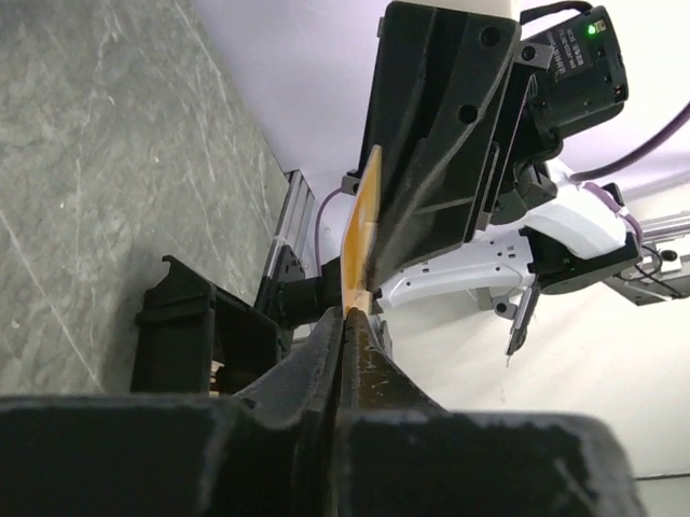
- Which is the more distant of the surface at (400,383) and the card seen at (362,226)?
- the card seen at (362,226)
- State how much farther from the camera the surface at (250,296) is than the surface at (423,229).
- 390 mm
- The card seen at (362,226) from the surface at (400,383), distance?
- 86 mm
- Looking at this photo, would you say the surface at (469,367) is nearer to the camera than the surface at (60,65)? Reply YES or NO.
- NO
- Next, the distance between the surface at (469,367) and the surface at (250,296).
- 1124 mm
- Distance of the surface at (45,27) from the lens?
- 385 mm
